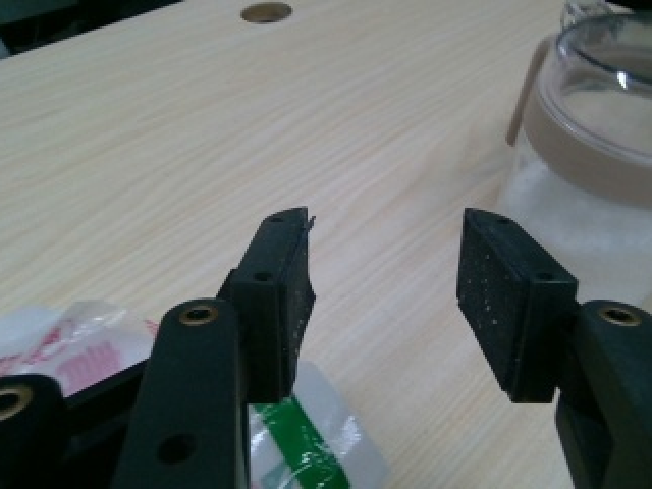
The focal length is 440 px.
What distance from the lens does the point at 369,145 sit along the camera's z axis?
28.7cm

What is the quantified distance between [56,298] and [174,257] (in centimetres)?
5.8

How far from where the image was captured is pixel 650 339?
0.206ft

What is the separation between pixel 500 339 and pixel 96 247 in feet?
0.742

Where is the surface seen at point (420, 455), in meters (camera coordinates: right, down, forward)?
(0.036, 0.080, 0.166)

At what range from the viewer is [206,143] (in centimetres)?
29.9

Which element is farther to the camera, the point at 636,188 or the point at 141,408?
the point at 636,188

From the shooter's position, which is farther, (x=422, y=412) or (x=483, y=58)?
(x=483, y=58)

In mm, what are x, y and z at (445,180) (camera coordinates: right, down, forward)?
(72, -39, 262)

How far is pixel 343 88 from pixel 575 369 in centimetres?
29.9

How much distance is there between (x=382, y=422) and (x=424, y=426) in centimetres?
1.7

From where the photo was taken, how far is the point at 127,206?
26.4cm

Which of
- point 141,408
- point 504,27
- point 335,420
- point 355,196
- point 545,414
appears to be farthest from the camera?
point 504,27

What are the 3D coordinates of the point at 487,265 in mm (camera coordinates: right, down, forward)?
(33, 4, 87)

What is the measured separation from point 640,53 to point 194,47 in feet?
1.112

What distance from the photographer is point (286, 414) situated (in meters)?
0.133

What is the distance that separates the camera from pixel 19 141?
1.029 ft

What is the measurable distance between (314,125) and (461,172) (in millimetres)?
106

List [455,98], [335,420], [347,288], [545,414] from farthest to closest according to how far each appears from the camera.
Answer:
[455,98]
[347,288]
[545,414]
[335,420]

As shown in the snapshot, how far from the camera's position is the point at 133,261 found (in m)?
0.238

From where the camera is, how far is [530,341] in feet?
0.250

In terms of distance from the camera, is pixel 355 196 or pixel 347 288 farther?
pixel 355 196

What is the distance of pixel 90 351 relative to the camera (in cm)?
16.1
